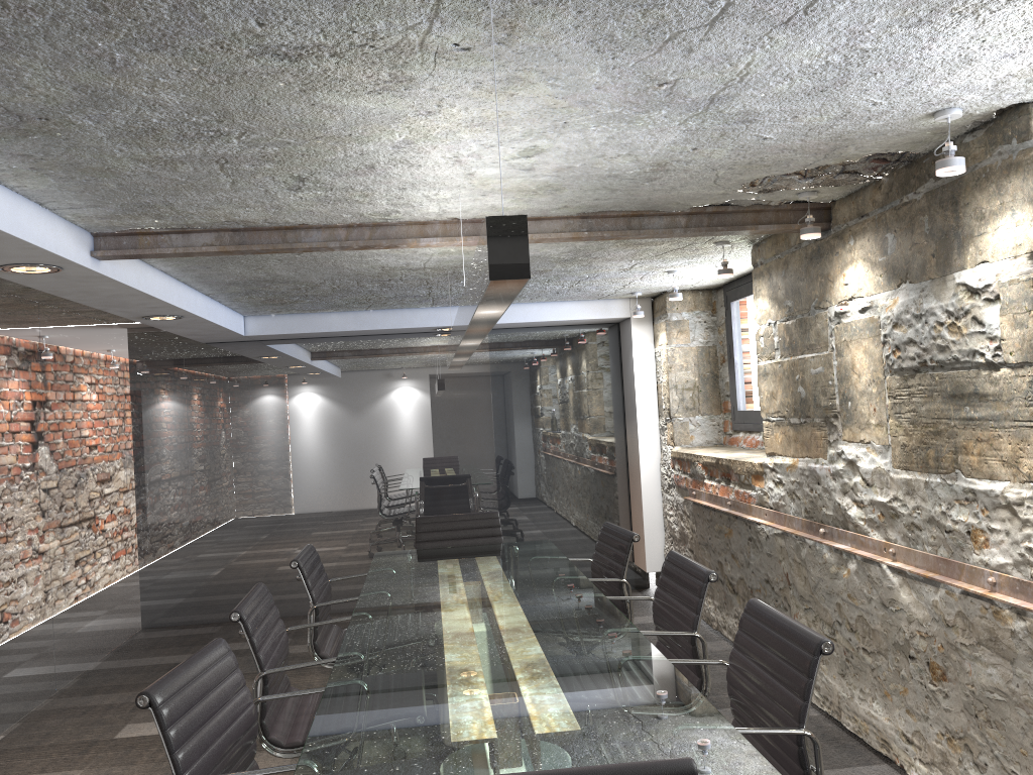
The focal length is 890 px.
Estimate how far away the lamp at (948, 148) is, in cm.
247.3
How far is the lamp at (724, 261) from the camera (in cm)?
434.1
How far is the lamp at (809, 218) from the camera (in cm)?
337.7
